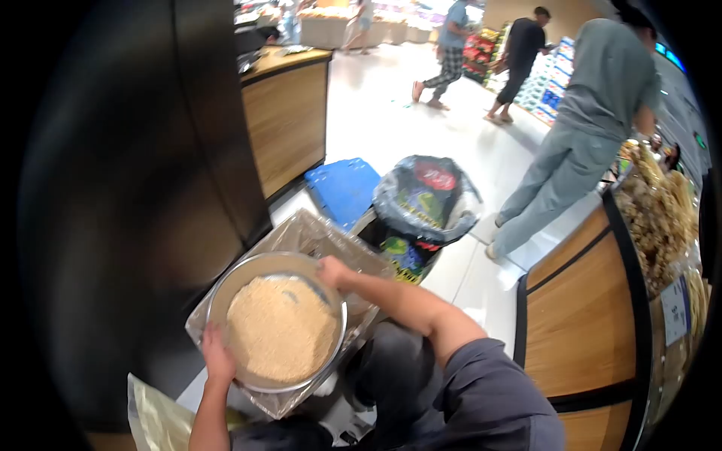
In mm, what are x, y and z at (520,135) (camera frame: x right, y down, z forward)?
(2197, -1288, 2533)

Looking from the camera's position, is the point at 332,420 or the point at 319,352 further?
the point at 332,420

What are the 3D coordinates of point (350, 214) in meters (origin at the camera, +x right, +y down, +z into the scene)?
(-0.073, -0.055, 1.072)

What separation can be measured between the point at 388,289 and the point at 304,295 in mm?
314

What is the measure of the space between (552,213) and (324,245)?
3.229 feet

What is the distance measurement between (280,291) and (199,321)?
10.51 inches

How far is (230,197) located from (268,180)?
0.566m

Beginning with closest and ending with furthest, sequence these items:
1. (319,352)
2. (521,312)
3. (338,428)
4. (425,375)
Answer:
(425,375)
(319,352)
(338,428)
(521,312)

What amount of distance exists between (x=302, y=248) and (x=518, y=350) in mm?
1100

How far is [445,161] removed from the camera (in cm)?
60.9

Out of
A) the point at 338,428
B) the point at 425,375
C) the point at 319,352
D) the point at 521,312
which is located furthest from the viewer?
the point at 521,312

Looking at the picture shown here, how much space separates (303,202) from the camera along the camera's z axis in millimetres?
1195

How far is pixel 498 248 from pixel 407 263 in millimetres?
781

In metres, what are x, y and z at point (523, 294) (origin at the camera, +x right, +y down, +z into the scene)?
(0.864, 0.373, 1.000)

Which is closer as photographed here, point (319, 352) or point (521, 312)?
point (319, 352)

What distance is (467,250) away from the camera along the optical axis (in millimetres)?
1141

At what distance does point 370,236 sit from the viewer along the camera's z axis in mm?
706

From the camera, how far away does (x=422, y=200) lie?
2.351ft

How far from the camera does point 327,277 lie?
0.530m

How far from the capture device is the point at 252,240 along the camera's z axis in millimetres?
601

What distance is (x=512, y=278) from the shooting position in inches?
41.04

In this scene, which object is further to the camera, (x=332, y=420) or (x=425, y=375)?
(x=332, y=420)

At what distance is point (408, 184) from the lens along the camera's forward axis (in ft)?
2.164
